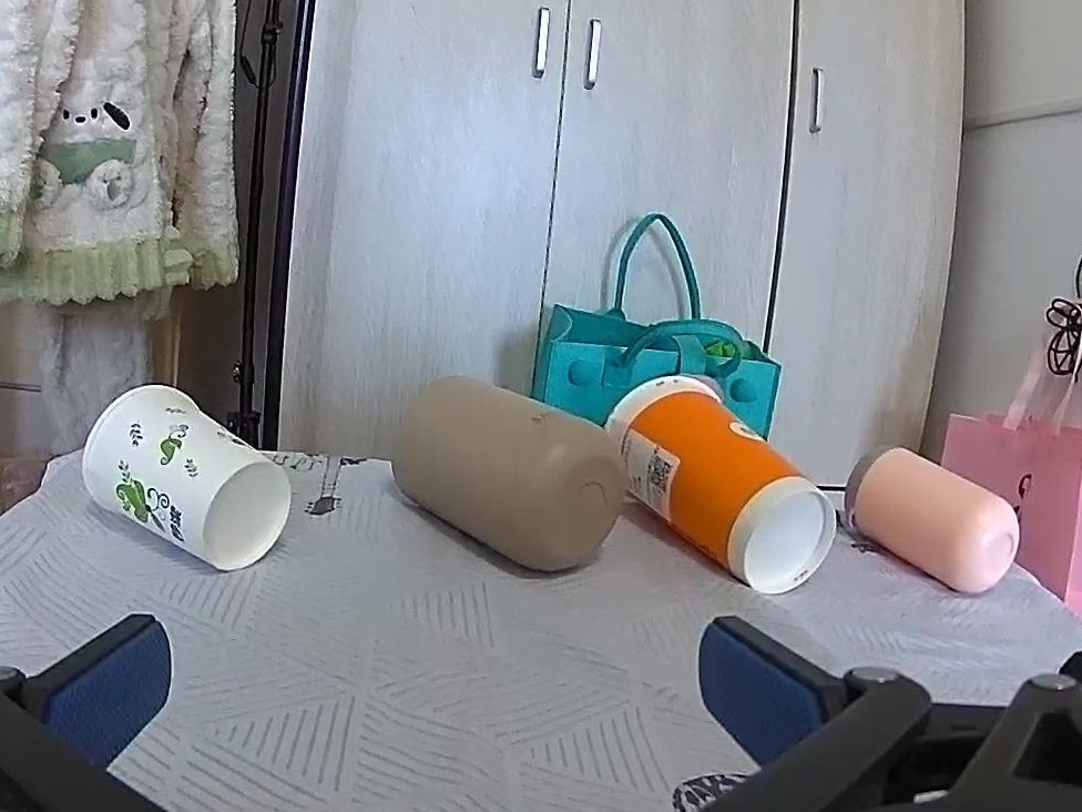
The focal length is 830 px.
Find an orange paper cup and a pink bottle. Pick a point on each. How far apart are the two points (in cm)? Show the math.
Orange paper cup: pixel (722, 481), depth ≈ 39.9 cm
Pink bottle: pixel (938, 515), depth ≈ 41.0 cm
Offset across the image ≈ 14.8 cm
Depth offset = 41.0 − 39.9 = 1.1 cm
Straight-line distance = √(offset across the image² + depth offset²) = √(14.8² + 1.1²) = 14.8 cm
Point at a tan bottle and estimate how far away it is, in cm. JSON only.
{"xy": [511, 473], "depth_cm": 37.5}
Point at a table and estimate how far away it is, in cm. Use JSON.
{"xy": [416, 698], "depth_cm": 27.6}
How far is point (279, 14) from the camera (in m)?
1.205
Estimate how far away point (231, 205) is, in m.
0.999
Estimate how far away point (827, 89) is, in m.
1.066
